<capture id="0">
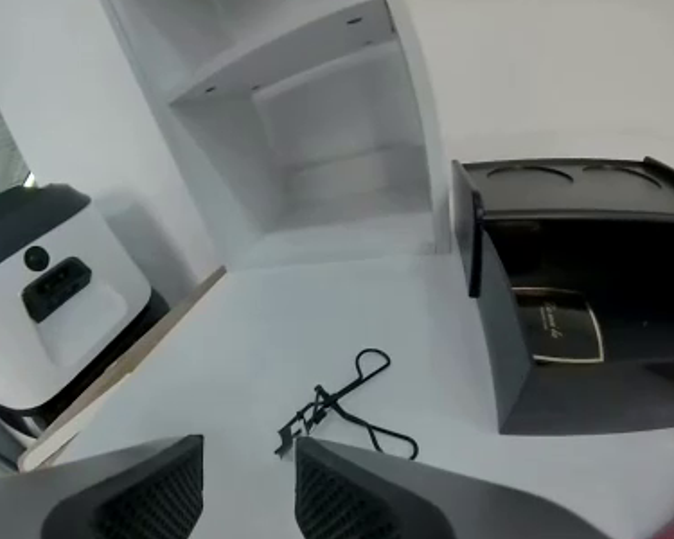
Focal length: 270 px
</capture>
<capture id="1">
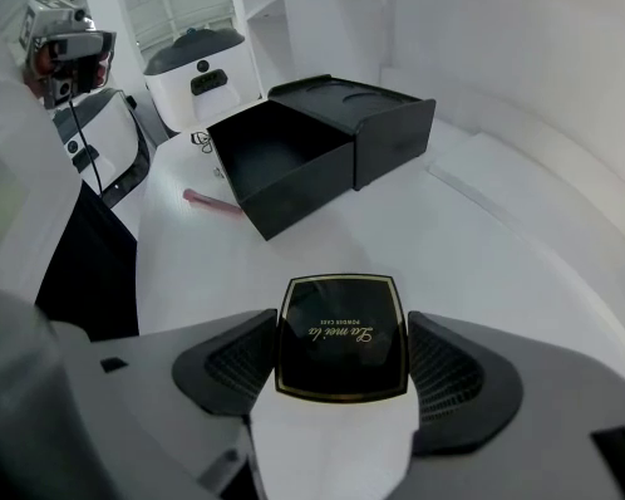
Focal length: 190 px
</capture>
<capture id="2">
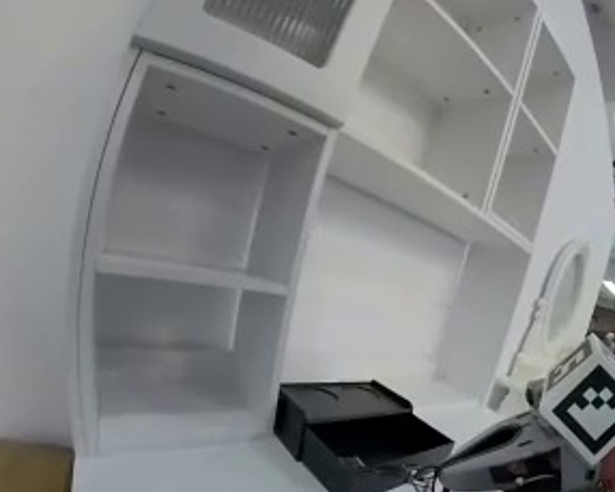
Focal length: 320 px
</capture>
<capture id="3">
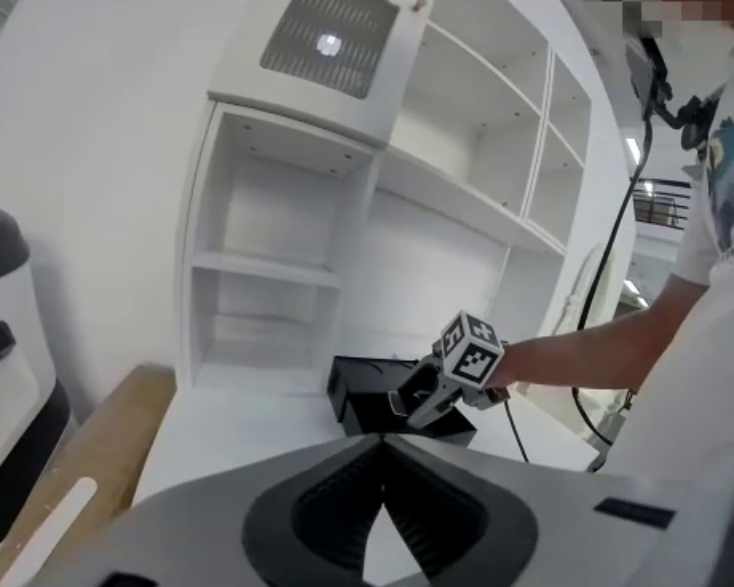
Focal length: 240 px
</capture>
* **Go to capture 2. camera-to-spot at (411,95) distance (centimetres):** 86.5
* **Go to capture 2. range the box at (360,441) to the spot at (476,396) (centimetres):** 57.8
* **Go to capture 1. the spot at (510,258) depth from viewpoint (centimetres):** 12.8
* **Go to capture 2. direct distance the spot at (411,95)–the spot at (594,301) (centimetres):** 219.9
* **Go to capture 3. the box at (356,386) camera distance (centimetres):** 44.3
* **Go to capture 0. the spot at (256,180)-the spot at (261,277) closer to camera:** spot at (261,277)
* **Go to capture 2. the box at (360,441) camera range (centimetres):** 48.9
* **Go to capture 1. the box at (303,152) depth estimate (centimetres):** 25.4
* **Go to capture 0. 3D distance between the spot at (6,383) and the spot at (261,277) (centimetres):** 56.5
